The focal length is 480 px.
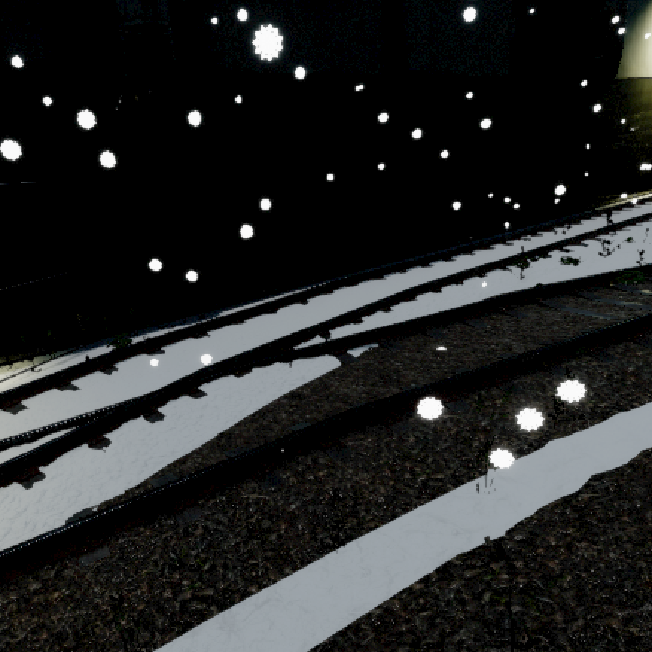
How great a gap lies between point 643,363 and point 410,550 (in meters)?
4.12

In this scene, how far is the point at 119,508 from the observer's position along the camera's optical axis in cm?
333

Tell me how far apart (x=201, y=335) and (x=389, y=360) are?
11.2 feet

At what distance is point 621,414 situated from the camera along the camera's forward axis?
16.1 ft

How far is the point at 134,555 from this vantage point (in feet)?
10.3

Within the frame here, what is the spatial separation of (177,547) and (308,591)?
102 centimetres

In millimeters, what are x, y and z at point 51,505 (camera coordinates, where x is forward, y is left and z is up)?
(3687, 2340, -1527)

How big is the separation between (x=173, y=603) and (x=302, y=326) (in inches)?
221

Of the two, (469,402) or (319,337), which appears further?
(319,337)

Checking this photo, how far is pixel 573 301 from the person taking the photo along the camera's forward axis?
8528 millimetres

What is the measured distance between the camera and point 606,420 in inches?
190

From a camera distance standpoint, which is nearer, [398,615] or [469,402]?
[398,615]

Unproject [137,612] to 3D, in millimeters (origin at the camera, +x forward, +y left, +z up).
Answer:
(2725, 1189, -1815)

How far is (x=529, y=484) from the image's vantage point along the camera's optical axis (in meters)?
3.90

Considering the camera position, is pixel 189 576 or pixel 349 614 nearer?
pixel 349 614

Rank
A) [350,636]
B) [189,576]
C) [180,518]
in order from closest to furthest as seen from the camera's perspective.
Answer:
1. [350,636]
2. [189,576]
3. [180,518]

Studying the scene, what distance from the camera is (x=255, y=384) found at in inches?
231

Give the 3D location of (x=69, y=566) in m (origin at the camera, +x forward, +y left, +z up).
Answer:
(3.02, 1.81, -1.69)

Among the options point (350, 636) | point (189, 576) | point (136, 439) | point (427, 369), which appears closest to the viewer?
point (350, 636)

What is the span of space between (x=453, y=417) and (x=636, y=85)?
25.8 metres

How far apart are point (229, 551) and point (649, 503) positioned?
2.97 meters

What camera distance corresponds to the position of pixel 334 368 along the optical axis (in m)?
6.40

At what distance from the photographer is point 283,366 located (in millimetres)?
6392
